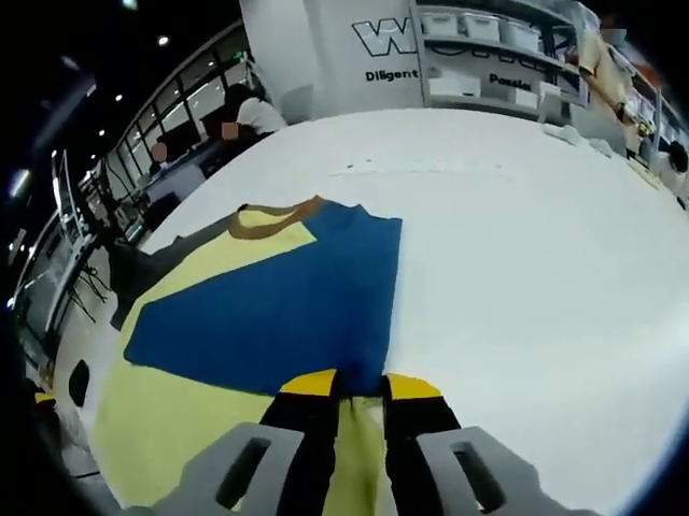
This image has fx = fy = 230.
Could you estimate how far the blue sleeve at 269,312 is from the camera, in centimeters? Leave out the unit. 16.0
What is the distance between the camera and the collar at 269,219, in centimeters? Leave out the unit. 25.5
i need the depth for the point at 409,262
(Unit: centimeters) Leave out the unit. 17.4
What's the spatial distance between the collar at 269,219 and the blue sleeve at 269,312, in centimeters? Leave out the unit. 13.7
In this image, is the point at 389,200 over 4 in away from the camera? yes
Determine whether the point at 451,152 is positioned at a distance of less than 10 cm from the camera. no
